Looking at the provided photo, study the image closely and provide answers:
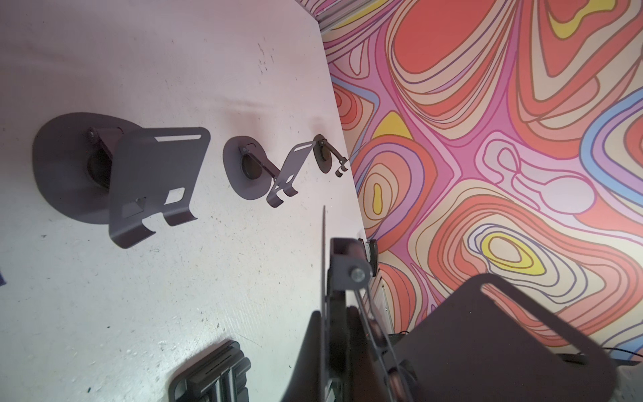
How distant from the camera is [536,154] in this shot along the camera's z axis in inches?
20.75

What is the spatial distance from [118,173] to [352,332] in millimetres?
148

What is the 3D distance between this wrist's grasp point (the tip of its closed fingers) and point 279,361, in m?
0.272

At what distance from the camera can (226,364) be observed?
218 millimetres

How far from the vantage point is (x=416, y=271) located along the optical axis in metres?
0.710

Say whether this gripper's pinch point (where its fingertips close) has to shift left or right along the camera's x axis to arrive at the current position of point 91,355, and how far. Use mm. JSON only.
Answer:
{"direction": "left", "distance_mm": 162}

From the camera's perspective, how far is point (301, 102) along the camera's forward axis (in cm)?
47.0

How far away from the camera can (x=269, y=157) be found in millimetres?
354

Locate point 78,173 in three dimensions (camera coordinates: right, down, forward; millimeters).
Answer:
(-179, -17, 165)

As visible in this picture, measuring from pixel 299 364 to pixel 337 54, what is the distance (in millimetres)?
765

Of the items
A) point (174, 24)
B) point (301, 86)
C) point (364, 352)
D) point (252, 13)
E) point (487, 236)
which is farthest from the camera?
point (487, 236)

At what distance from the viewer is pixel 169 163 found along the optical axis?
15.2 cm

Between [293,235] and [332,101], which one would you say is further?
[332,101]

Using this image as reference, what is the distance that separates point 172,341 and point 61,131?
0.178 m

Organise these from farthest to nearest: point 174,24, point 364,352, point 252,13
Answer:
point 252,13, point 174,24, point 364,352

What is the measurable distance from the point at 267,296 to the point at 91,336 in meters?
0.176

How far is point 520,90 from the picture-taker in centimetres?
51.6

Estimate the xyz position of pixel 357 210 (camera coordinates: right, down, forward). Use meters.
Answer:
(0.103, 0.036, 0.666)

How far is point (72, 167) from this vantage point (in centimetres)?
16.2

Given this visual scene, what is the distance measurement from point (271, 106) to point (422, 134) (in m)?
0.438

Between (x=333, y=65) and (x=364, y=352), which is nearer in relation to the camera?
(x=364, y=352)

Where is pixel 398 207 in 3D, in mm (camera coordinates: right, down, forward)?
(233, 29, 693)

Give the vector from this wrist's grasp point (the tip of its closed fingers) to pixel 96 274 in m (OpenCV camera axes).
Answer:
(-0.167, 0.002, 0.070)

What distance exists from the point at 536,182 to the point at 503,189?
0.208ft

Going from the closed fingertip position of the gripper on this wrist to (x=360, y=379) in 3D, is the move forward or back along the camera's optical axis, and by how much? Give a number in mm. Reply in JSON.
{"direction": "back", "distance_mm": 34}

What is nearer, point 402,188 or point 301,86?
point 301,86

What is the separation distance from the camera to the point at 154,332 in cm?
19.0
